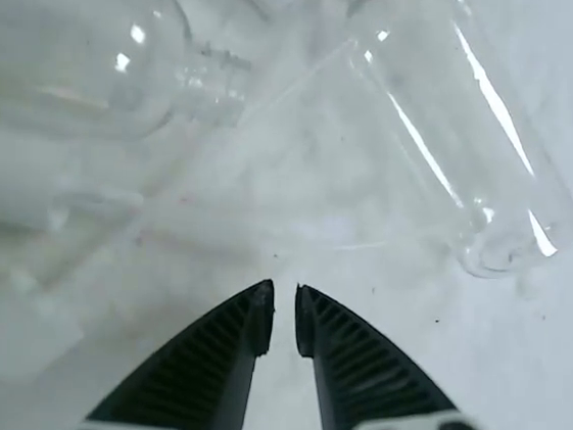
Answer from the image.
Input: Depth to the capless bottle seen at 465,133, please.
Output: 17.1 cm
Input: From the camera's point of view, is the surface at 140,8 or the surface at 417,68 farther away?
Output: The surface at 417,68
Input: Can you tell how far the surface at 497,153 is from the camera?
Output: 17.5 cm
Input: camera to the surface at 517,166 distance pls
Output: 17.8 cm
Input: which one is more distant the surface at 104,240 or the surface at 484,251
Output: The surface at 484,251
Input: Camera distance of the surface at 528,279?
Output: 17.9 cm
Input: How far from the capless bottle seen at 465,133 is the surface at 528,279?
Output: 6.4 cm
